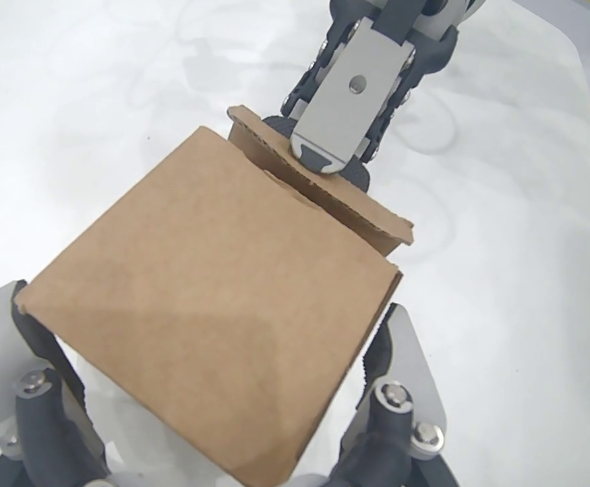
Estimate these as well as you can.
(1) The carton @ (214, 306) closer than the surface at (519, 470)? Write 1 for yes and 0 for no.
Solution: 1
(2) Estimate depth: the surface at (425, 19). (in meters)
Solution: About 0.130 meters.
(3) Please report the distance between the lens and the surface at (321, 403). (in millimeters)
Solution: About 91 millimeters.
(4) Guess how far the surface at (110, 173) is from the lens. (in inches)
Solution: About 7.0 inches.
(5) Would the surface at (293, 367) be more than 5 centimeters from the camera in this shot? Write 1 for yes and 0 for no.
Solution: 1
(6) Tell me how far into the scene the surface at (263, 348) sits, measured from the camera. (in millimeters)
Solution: About 91 millimeters.
